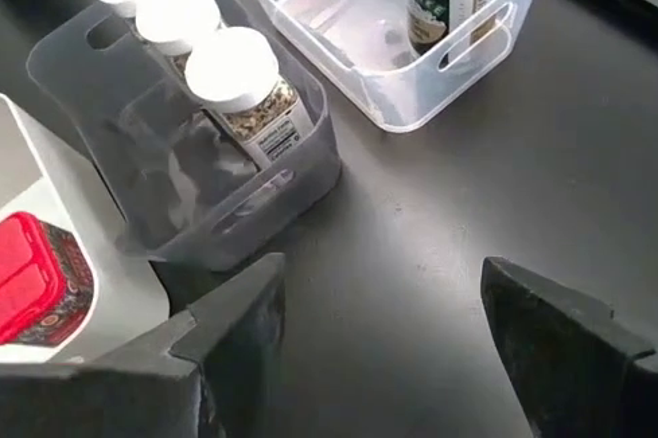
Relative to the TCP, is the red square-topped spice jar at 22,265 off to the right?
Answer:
nope
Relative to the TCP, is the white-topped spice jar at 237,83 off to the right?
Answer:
nope
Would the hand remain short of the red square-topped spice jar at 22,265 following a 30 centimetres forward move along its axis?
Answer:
nope
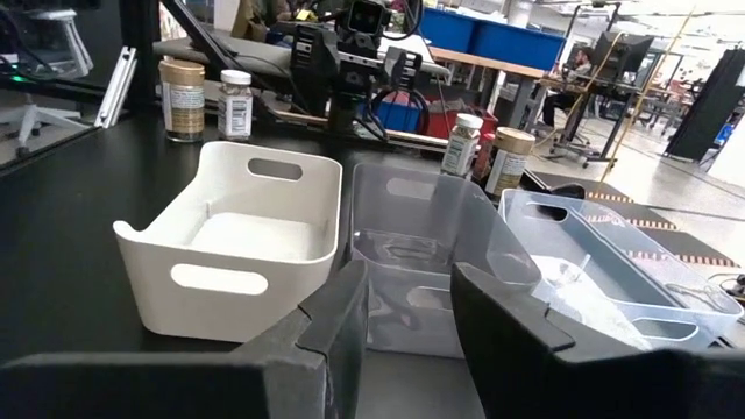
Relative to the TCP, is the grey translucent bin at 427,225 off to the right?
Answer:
yep
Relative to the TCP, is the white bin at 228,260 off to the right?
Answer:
nope
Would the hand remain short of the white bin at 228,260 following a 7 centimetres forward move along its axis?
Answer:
yep
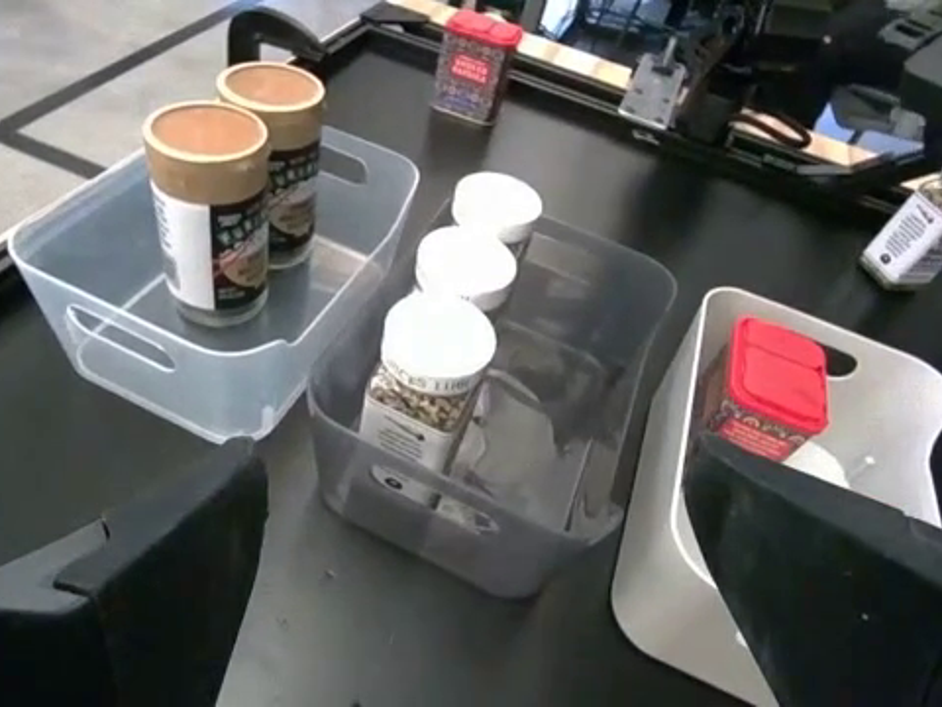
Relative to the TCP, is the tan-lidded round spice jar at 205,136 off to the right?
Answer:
nope
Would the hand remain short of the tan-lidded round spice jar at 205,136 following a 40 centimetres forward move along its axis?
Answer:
nope
